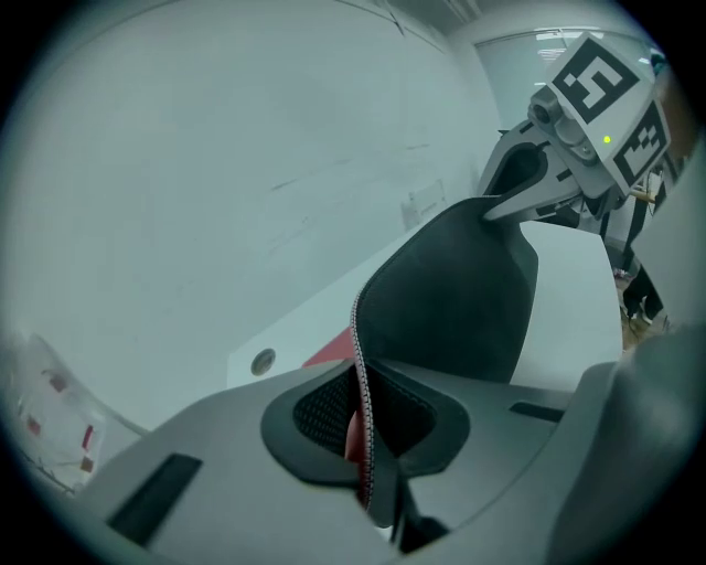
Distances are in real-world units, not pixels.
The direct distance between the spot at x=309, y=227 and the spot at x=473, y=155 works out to 1.78 m.
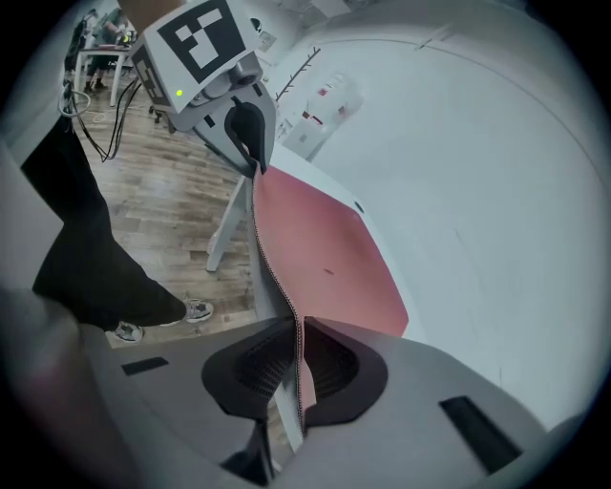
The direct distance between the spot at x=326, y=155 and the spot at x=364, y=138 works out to 0.31 m.
